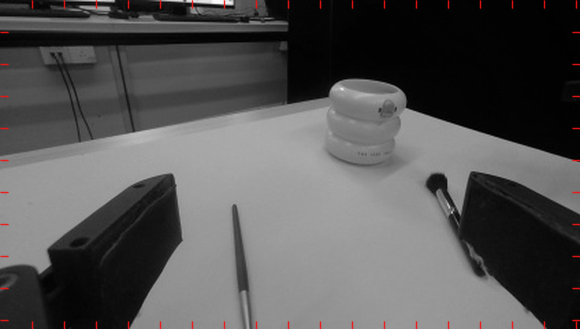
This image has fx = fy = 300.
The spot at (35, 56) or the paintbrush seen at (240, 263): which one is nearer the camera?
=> The paintbrush seen at (240, 263) is nearer the lens.
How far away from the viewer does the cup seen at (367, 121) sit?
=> Around 0.376m.
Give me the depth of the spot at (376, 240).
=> 0.277m, roughly.
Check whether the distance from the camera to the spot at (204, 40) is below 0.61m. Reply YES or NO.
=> NO
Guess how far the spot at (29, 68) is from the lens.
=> 1.108m or so.
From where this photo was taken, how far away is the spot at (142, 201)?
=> It's roughly 0.072m from the lens.
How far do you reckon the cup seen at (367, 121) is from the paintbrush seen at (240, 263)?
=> Around 0.238m, point to point.
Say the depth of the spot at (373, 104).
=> It's about 0.360m away.
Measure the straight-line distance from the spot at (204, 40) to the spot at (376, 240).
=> Somewhere around 1.076m.
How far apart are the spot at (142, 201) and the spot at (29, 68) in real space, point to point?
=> Close to 1.449m.
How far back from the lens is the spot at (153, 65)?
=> Close to 1.404m.
